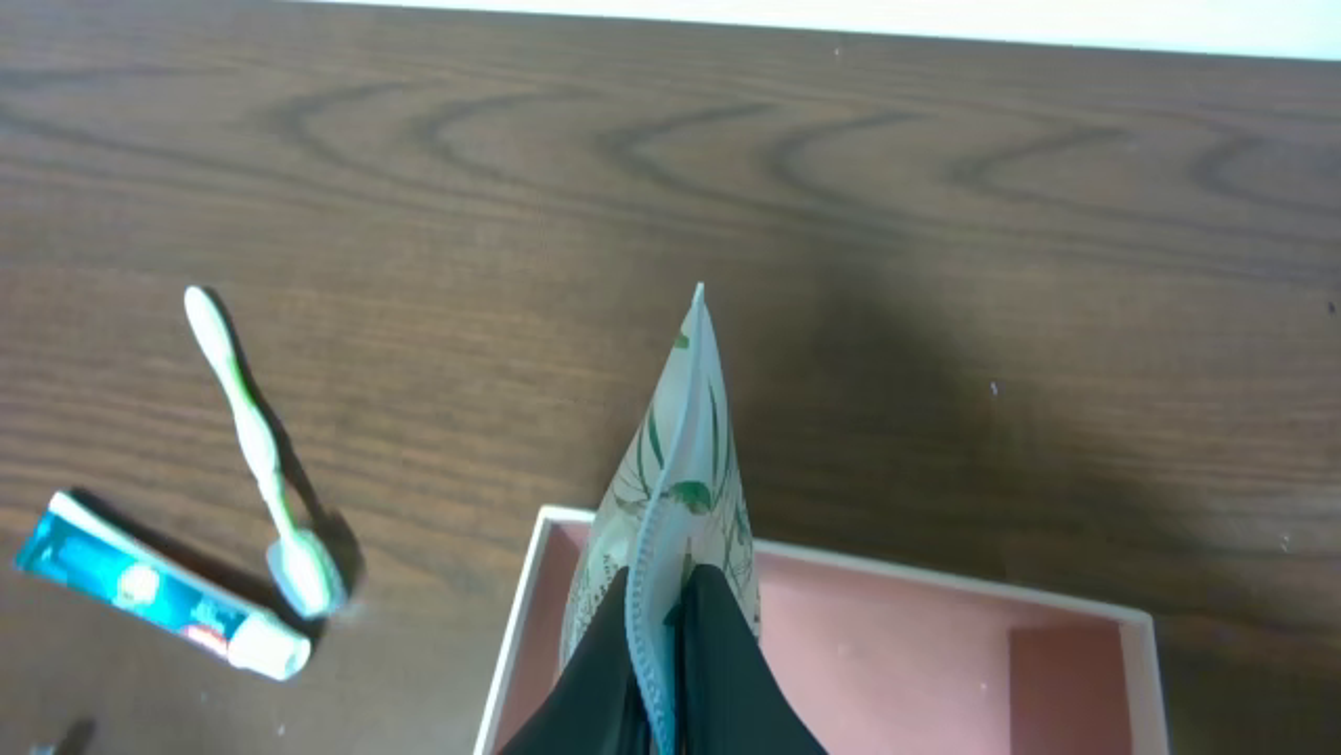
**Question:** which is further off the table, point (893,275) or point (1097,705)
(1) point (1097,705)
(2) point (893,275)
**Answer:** 1

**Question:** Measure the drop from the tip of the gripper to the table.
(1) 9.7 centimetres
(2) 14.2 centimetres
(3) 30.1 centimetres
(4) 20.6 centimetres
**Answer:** 4

